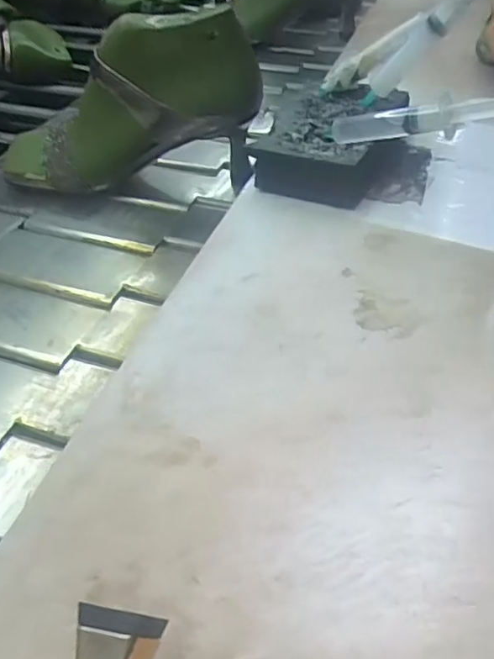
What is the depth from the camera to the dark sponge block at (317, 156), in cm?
43.0
